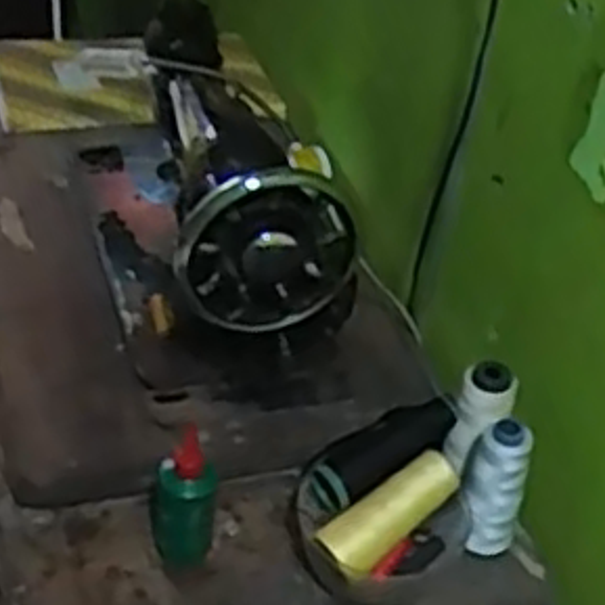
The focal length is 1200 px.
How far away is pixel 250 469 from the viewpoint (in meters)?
0.94

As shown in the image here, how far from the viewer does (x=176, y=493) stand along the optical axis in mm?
819

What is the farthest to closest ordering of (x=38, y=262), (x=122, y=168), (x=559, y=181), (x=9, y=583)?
(x=122, y=168) > (x=38, y=262) > (x=559, y=181) > (x=9, y=583)

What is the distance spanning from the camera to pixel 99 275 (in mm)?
1083

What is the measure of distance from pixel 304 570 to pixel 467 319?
0.30 m

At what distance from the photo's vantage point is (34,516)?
87.6cm

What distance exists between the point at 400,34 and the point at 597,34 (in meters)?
0.45

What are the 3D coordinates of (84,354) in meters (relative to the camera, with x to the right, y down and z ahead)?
(-0.183, 0.044, 1.005)

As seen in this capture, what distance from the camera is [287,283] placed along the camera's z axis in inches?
35.88

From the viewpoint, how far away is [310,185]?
85.6 cm

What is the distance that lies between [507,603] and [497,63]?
0.41 meters

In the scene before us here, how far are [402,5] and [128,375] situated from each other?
47.5 centimetres

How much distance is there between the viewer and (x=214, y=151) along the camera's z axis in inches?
36.93

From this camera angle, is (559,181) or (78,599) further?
(559,181)

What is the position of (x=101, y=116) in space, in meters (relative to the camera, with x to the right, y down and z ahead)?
(-0.212, -0.196, 1.266)

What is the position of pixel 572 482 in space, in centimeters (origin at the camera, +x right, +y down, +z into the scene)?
(21.7, 14.5, 95.9)

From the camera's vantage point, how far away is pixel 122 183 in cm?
118.5

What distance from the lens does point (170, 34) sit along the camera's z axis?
102.4 cm

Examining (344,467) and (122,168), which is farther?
(122,168)

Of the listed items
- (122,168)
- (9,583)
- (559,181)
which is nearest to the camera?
(9,583)

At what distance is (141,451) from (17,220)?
307 mm

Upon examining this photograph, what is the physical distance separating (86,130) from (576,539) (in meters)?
0.64
